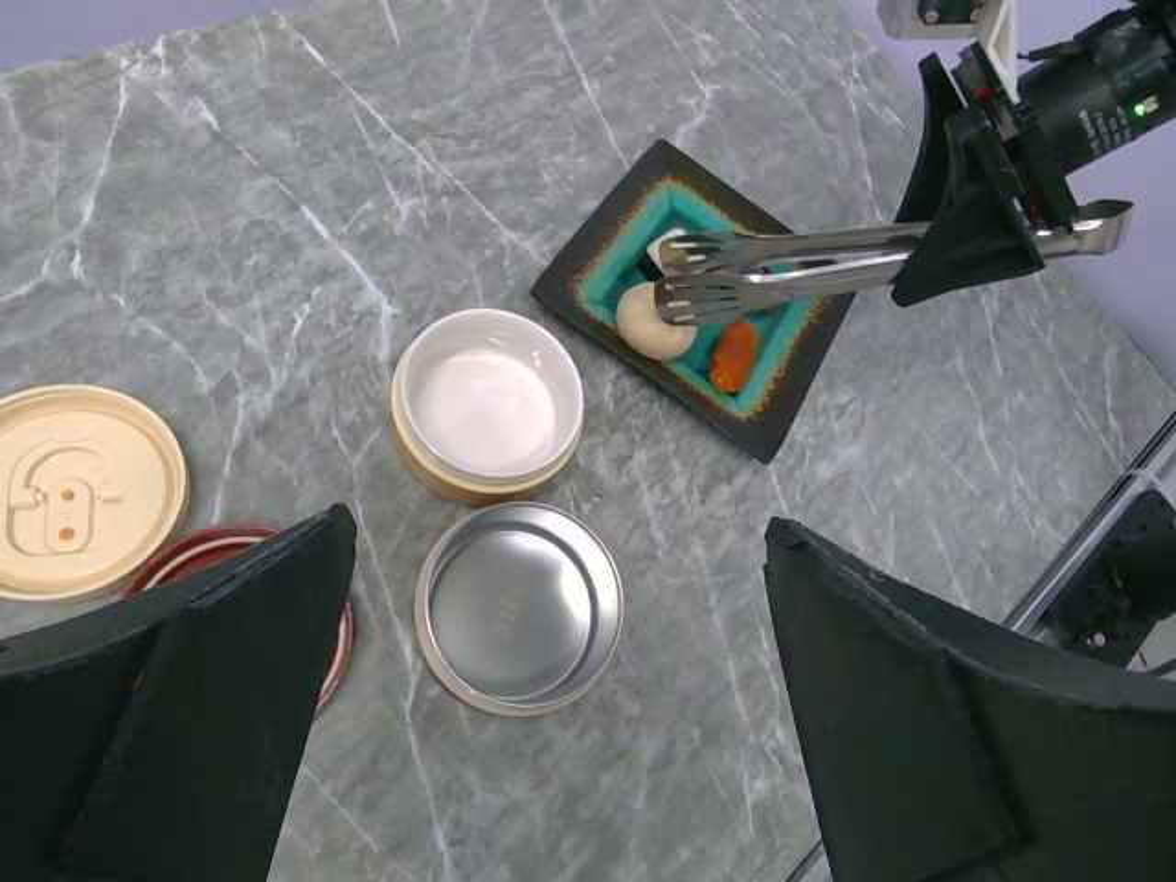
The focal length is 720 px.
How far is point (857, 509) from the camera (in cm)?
54.1
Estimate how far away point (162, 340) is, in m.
0.431
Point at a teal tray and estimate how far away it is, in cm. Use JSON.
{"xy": [772, 429], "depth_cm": 51.4}
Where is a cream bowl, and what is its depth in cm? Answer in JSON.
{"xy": [487, 407], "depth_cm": 45.9}
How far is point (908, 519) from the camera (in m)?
0.553
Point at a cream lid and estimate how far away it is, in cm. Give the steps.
Position in the image: (83, 486)
Edges: (94, 386), (94, 592)
Size in pixels = 592 - 386 = 206 px
Real size ≈ 11.4 cm
Distance = focal length · real size / size in pixels = 720 · 11.4 / 206 = 39.8 cm
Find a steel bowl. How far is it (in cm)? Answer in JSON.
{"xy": [519, 609], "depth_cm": 41.9}
